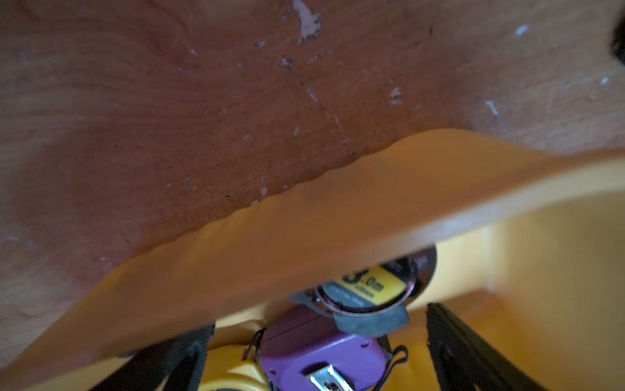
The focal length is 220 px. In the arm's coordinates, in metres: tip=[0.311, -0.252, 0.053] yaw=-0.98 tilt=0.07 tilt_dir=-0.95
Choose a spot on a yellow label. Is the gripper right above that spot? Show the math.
Yellow label: at (374, 284)
Going straight down, the gripper lands at: (309, 254)
Error right in the picture ~ 0.023 m
Error up in the picture ~ 0.020 m (measured parallel to the ground, though from here the point appears below the landing spot)
Picture right, in the arm's axes = (cos(yaw), sin(yaw)) = (cos(-0.98), sin(-0.98)) = (0.557, -0.830)
Picture up, in the arm's axes = (-sin(yaw), cos(yaw)) = (0.830, 0.557)
Move = error right * picture right + error up * picture up = 0.023 * (0.557, -0.830) + 0.020 * (0.830, 0.557) = (0.029, -0.008) m
Target = tip + move = (0.311, -0.252) + (0.029, -0.008) = (0.340, -0.260) m
Length of the move = sqrt(0.029**2 + (-0.008)**2) = 0.030 m
Lined up (within 0.02 m)? 0.030 >= 0.02, so no
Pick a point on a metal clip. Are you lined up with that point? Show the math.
Metal clip: at (326, 378)
Going straight down, the gripper lands at: (309, 254)
Error right in the picture ~ 0.006 m
Error up in the picture ~ -0.059 m
Picture right, in the arm's axes = (cos(yaw), sin(yaw)) = (cos(-0.98), sin(-0.98)) = (0.557, -0.830)
Picture up, in the arm's axes = (-sin(yaw), cos(yaw)) = (0.830, 0.557)
Move = error right * picture right + error up * picture up = 0.006 * (0.557, -0.830) + (-0.059) * (0.830, 0.557) = (-0.046, -0.038) m
Target = tip + move = (0.311, -0.252) + (-0.046, -0.038) = (0.265, -0.290) m
Length of the move = sqrt((-0.046)**2 + (-0.038)**2) = 0.060 m
Lined up (within 0.02 m)? 0.060 >= 0.02, so no
